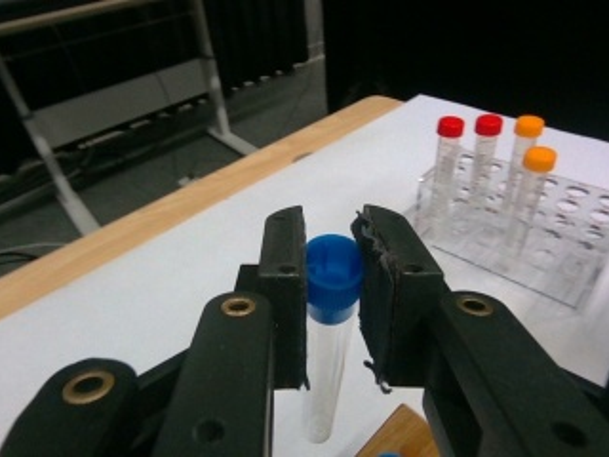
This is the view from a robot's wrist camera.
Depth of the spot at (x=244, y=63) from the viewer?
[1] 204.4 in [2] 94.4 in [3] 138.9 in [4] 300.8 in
[2]

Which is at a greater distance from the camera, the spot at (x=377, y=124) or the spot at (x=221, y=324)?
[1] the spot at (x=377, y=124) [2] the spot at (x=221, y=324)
[1]

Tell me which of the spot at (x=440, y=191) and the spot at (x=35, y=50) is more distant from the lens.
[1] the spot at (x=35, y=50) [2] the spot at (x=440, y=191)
[1]

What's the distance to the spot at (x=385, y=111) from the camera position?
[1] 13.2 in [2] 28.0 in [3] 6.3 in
[2]

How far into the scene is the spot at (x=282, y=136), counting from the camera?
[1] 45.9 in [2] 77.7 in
[2]

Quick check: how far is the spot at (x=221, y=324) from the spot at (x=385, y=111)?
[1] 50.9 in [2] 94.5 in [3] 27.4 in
[3]

